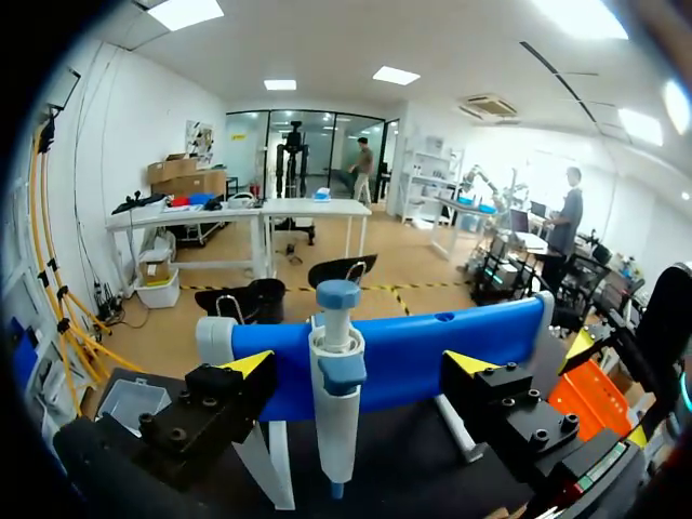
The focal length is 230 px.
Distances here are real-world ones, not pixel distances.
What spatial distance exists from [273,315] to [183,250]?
6.526 ft

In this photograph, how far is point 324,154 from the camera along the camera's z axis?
5.059m

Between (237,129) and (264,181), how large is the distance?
5.233 feet

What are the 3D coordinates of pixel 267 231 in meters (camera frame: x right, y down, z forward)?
(-0.637, -0.277, 1.536)

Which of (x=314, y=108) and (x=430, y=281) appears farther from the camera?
(x=314, y=108)

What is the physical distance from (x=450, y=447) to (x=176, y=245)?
11.381 ft

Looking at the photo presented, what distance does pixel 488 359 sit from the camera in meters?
0.157

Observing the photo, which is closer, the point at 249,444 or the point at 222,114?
the point at 249,444

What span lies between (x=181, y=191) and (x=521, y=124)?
5.498 metres

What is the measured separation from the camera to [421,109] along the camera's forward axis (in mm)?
3642

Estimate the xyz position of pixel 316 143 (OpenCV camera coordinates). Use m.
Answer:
(-0.989, -3.090, 4.894)

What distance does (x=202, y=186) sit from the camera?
2170 millimetres

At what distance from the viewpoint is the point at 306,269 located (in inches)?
91.88

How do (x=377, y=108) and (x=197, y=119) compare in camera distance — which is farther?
(x=377, y=108)

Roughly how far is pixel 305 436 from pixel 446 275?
2560 millimetres

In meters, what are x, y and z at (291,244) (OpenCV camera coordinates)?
(-0.826, -0.325, 2.801)

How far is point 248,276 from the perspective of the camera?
206.1 cm

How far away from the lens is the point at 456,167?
4214 millimetres

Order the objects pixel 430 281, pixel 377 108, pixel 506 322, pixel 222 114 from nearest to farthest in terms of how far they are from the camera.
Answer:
pixel 506 322, pixel 430 281, pixel 222 114, pixel 377 108

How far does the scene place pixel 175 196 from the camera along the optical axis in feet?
6.770

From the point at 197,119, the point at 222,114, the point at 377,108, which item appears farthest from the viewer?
the point at 377,108

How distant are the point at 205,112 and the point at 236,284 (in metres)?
3.793

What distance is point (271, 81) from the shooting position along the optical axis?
2833 millimetres
